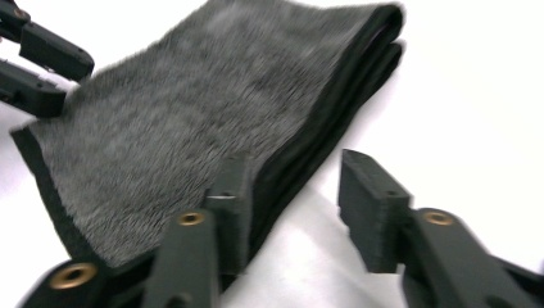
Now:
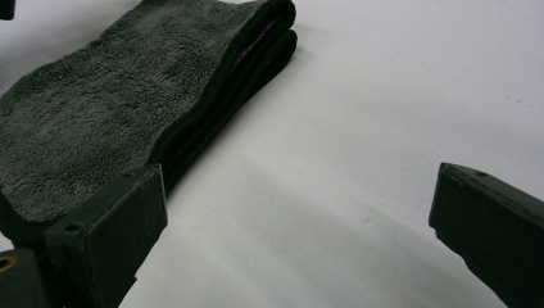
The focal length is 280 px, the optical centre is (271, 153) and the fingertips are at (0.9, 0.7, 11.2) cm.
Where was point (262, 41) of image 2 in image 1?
[370, 53]
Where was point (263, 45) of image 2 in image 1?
[372, 59]
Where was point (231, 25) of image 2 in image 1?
[327, 33]
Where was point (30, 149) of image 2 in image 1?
[100, 168]
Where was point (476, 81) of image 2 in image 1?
out of view
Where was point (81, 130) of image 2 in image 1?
[159, 148]
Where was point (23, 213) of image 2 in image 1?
[107, 258]
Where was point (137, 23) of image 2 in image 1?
[207, 25]
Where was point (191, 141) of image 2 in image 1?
[297, 171]
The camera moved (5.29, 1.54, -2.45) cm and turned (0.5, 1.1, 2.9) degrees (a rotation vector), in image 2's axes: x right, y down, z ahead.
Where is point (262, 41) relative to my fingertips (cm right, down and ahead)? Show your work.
Same point in image 1: (370, 53)
Lens distortion: small
Corrected for the turn = (370, 53) rotated by (-0.5, -1.1, -2.9) degrees = (359, 52)
Parallax in x = 359 - 262 = 97 px
Pixels from centre = 359 - 271 = 88 px
Depth = (focal length · move right - pixels from centre · move ahead) / parallax = (280 · 5.29 - 88 · (-2.45)) / 97 = (1481.2 - (-215.6)) / 97 = 1696.8 / 97 = 17.5 cm
Right of the camera = (x - centre x) · depth / focal length = (262 - 271) · 17.5 / 280 = -0.6 cm
Down from the camera = (y - centre y) · depth / focal length = (41 - 153) · 17.5 / 280 = -7.0 cm
Offset = (right, down, depth) - fingertips = (-0.6, -7.0, 17.5) - (0.9, 0.7, 11.2) = (-1.5, -7.7, 6.3) cm
Between the fingers? no
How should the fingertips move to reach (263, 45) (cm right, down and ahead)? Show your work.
Same point in image 1: (372, 59)
Lens distortion: small
Corrected for the turn = (372, 59) rotated by (-0.5, -1.1, -2.9) degrees = (361, 58)
Parallax in x = 361 - 263 = 98 px
Pixels from centre = 361 - 271 = 90 px
Depth = (focal length · move right - pixels from centre · move ahead) / parallax = (280 · 5.29 - 90 · (-2.45)) / 98 = (1481.2 - (-220.5)) / 98 = 1701.7 / 98 = 17.4 cm
Right of the camera = (x - centre x) · depth / focal length = (263 - 271) · 17.4 / 280 = -0.5 cm
Down from the camera = (y - centre y) · depth / focal length = (45 - 153) · 17.4 / 280 = -6.7 cm
Offset = (right, down, depth) - fingertips = (-0.5, -6.7, 17.4) - (0.9, 0.7, 11.2) = (-1.4, -7.4, 6.2) cm
Between the fingers? no
